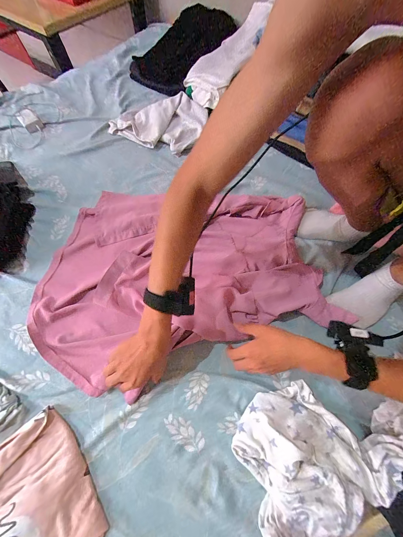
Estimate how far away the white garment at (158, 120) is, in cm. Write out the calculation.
Edges: (109, 122), (206, 122)
True span ≈ 32.3 cm
Span in the image = 206 - 109 = 97 px
Focal length ≈ 210 px
Distance from the camera = focal length · true span / span in the image = 210 · 32.3 / 97 = 69.9 cm
